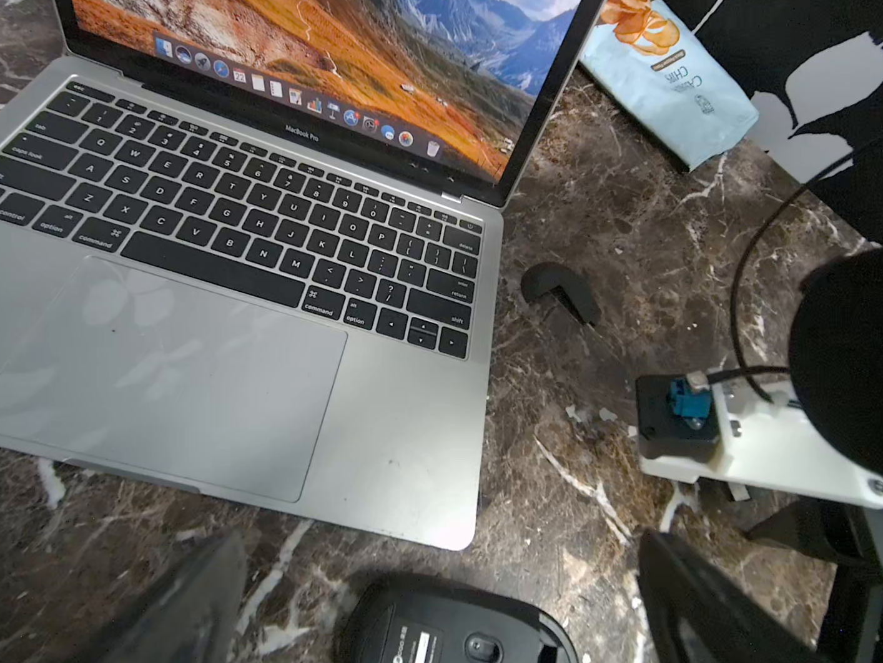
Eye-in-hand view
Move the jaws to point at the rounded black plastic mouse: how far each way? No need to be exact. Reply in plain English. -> Roughly 1 centimetre to the right and 10 centimetres down.
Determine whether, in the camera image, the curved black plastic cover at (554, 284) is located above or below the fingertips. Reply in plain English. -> The curved black plastic cover at (554, 284) appears above the fingertips in the camera image.
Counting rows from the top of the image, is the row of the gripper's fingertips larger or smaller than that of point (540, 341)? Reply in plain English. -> The row number is larger for the gripper's fingertips.
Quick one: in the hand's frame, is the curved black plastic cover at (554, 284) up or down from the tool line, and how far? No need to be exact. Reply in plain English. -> For the arm to point straight at the curved black plastic cover at (554, 284), its up/down shift in the end effector's frame is 3 centimetres down.
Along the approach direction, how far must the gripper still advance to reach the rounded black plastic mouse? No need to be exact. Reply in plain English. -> It's 3 centimetres.
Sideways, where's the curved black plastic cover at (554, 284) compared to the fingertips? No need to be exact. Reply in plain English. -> About 8 centimetres to the right.
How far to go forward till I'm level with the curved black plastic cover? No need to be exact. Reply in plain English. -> 21 centimetres from the fingertips.
